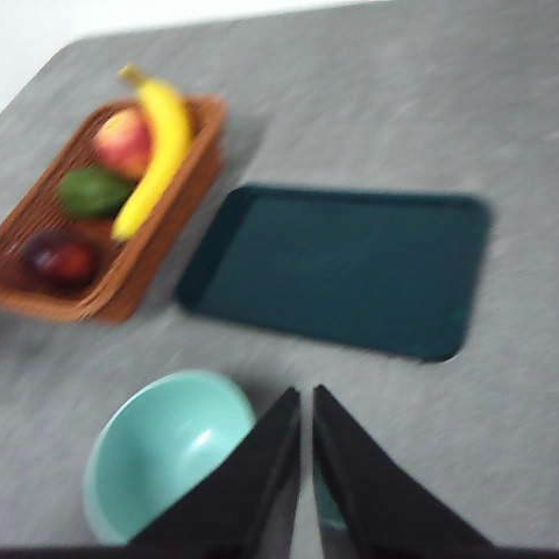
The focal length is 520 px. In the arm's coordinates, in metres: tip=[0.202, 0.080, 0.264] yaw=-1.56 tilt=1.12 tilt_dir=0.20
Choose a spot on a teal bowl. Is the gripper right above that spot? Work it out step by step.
Teal bowl: at (176, 430)
Where the gripper would land: below the picture
Offset right in the picture ≈ -0.177 m
Offset up in the picture ≈ 0.111 m
Picture right, in the arm's axes = (cos(yaw), sin(yaw)) = (cos(-1.56), sin(-1.56)) = (0.011, -1.000)
Picture up, in the arm's axes = (-sin(yaw), cos(yaw)) = (1.000, 0.011)
Move = offset right × picture right + offset up × picture up = -0.177 × (0.011, -1.000) + 0.111 × (1.000, 0.011) = (0.109, 0.178) m
Target = tip + move = (0.202, 0.080) + (0.109, 0.178) = (0.311, 0.258) m
Length of the move = √(0.109² + 0.178²) = 0.209 m
Lined up (within 0.02 m)? 0.209 ≥ 0.02, so no
